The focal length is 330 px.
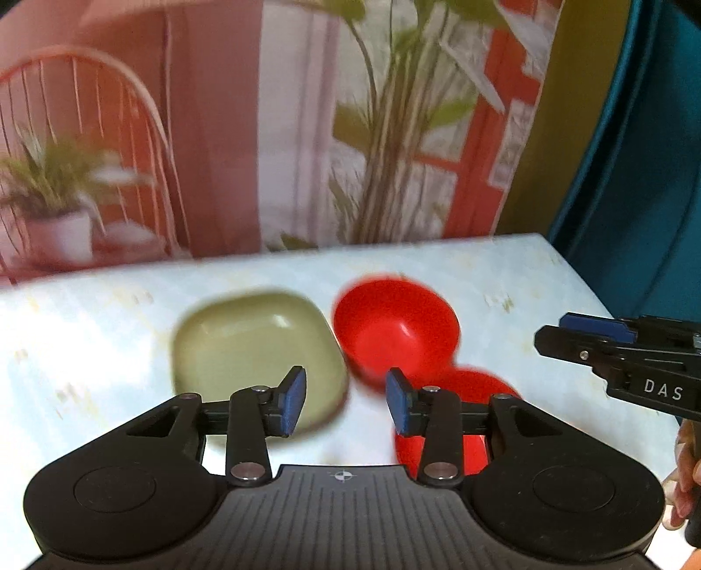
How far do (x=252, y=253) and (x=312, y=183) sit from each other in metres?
0.15

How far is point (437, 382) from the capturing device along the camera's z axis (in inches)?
9.63

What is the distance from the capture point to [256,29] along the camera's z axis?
260 mm

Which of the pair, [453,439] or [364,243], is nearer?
[453,439]

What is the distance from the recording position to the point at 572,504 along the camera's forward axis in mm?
40

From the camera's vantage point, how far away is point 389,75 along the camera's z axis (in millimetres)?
328

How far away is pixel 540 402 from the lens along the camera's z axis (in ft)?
0.96

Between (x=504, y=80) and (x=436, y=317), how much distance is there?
346 millimetres

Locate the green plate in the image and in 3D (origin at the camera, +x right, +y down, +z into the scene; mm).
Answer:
[259,351], at (-80, 53, 302)

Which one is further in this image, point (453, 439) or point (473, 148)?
point (473, 148)

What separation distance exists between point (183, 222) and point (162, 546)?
468mm

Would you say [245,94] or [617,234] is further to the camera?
[617,234]

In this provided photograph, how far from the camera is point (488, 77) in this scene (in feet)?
1.11

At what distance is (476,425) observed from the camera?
8.9 centimetres

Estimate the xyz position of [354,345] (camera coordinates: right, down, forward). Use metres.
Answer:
(0.010, 0.048, 0.318)

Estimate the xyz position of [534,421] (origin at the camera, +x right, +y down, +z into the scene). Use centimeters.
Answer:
(5.2, 3.4, 7.4)

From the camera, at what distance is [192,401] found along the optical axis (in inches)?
3.46

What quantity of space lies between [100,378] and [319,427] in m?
0.23
